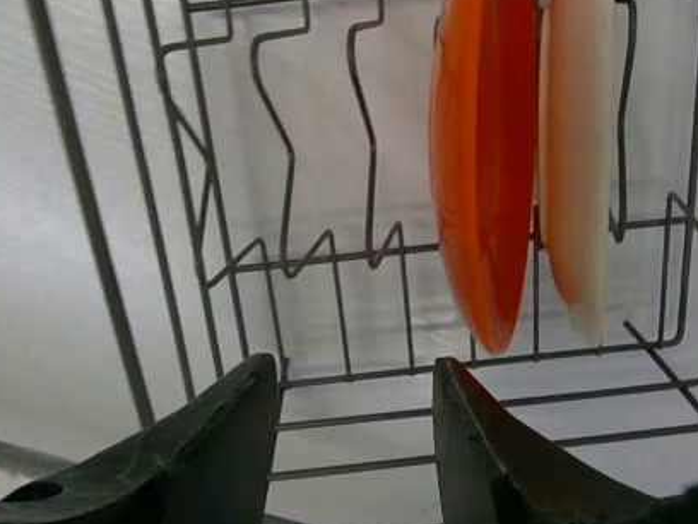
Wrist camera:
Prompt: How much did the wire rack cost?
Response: Can't tell from the photo

Prompt: More than 290 mm between the camera and the orange plate near 483,119? Answer yes or no.
Response: no

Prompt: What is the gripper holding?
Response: Nothing

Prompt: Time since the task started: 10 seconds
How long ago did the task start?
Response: 10 seconds

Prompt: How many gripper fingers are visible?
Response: Two

Prompt: Could you estimate how far the cream plate near 580,119 is from the camera?
Response: Somewhere near 169 mm.

